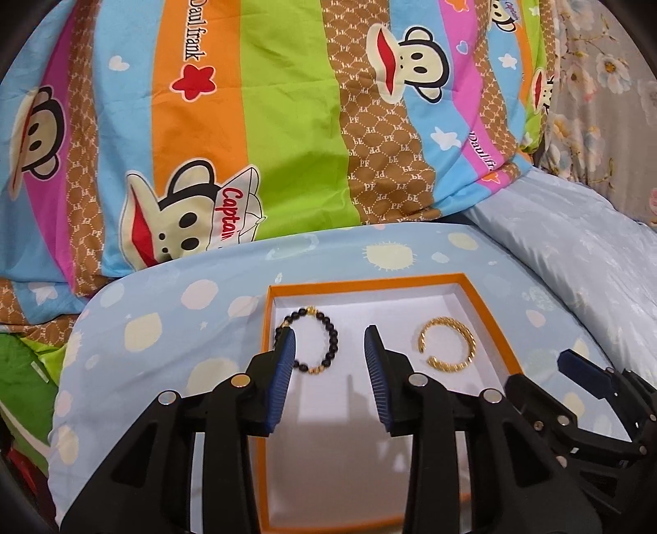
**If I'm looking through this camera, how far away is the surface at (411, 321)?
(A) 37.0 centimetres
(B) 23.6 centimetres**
(B) 23.6 centimetres

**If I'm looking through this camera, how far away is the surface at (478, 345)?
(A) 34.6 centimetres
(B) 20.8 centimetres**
(B) 20.8 centimetres

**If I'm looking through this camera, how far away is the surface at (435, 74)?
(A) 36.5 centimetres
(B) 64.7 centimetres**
(A) 36.5 centimetres

